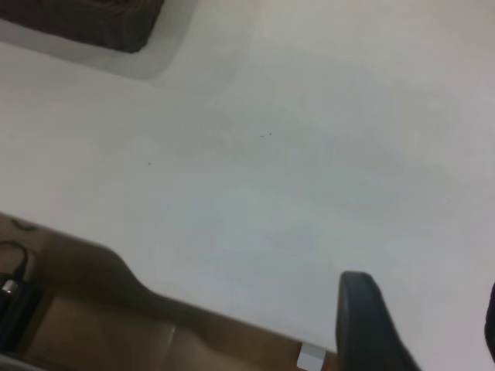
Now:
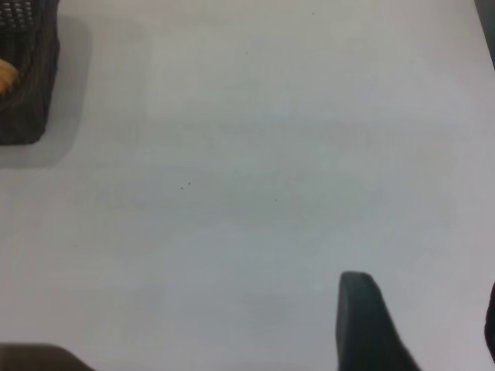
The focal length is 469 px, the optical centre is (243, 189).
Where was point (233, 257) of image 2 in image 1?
[293, 218]
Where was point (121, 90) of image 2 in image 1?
[228, 22]
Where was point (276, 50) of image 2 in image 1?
[396, 21]
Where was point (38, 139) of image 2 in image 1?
[138, 50]
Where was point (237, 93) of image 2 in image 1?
[343, 55]
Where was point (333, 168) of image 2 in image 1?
[420, 159]
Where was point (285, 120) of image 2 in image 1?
[384, 97]
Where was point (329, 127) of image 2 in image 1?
[427, 116]
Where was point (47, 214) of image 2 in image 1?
[130, 125]
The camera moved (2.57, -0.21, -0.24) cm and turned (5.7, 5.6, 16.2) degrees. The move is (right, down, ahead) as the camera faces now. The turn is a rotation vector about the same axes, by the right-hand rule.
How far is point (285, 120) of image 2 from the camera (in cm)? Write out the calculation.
In image 1: (384, 97)
Lens distortion: small
Corrected for the turn = (384, 97) rotated by (-5.7, -5.6, -16.2) degrees = (310, 118)
Parallax in x = 310 - 285 = 25 px
Pixels from centre = 310 - 243 = 67 px
Depth = (focal length · move right - pixels from centre · move ahead) / parallax = (469 · 2.57 - 67 · (-0.24)) / 25 = (1205.33 - (-16.08)) / 25 = 1221.41 / 25 = 48.9 cm
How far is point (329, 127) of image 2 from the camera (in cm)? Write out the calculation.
In image 1: (427, 116)
Lens distortion: small
Corrected for the turn = (427, 116) rotated by (-5.7, -5.6, -16.2) degrees = (354, 124)
Parallax in x = 354 - 329 = 25 px
Pixels from centre = 354 - 243 = 111 px
Depth = (focal length · move right - pixels from centre · move ahead) / parallax = (469 · 2.57 - 111 · (-0.24)) / 25 = (1205.33 - (-26.64)) / 25 = 1231.97 / 25 = 49.3 cm
